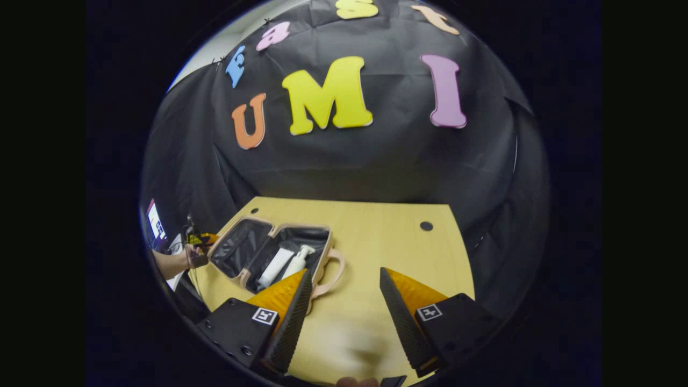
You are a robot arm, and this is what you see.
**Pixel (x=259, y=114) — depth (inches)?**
25.9

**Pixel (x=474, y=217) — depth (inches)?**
28.1

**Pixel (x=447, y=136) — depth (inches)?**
21.2

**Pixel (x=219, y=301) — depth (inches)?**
15.7

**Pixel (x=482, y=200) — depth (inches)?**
25.4

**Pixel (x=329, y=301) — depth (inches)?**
16.4

